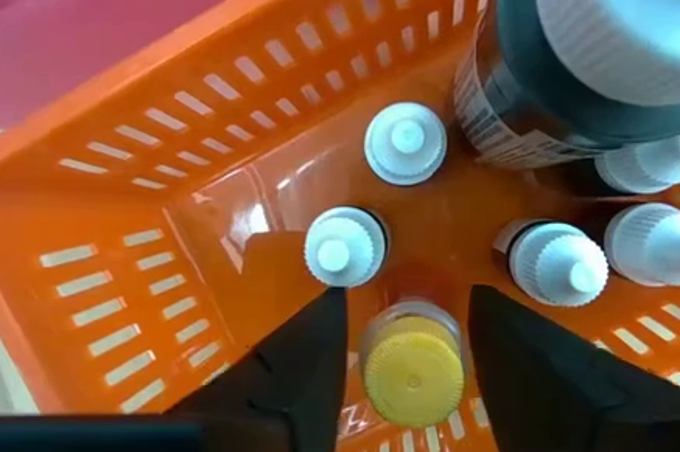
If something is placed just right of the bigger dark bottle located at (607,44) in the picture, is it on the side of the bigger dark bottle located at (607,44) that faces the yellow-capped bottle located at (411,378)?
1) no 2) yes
1
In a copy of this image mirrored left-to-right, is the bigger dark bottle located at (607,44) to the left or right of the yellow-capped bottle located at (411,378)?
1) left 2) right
1
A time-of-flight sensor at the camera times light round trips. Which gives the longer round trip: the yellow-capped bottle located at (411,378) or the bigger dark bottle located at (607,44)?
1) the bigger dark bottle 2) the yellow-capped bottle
2
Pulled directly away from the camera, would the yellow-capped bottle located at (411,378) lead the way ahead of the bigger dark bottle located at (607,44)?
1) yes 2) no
1
